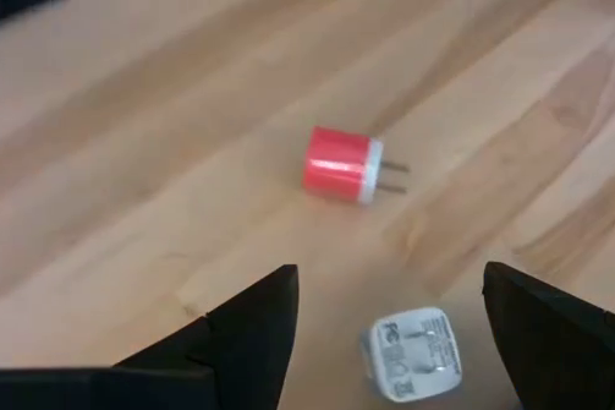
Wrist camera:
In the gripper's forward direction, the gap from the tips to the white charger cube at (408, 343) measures 3.1 cm.
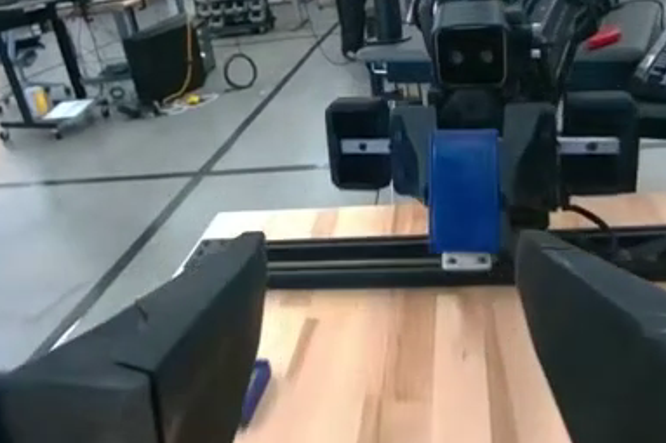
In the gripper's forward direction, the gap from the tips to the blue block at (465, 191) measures 14.6 cm.
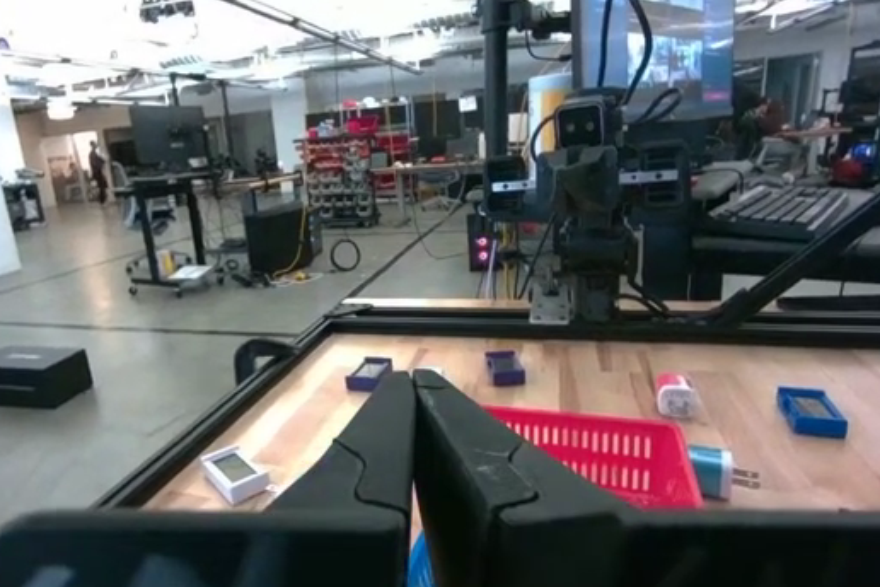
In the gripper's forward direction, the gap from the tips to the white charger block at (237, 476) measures 27.5 cm.
